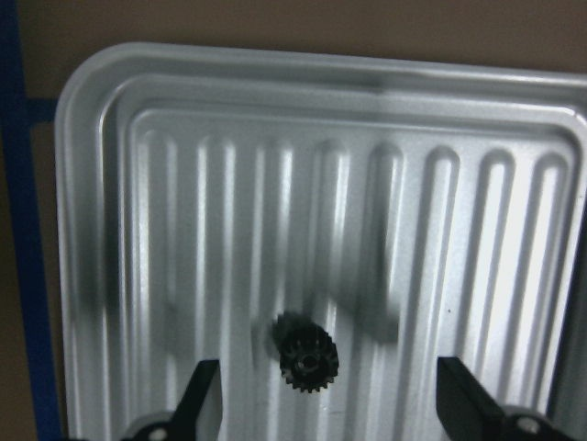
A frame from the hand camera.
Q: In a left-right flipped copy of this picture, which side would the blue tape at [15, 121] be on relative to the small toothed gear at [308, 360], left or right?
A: right
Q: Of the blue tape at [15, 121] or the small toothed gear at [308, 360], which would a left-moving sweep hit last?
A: the blue tape
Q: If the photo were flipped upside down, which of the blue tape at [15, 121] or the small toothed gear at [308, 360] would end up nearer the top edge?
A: the small toothed gear
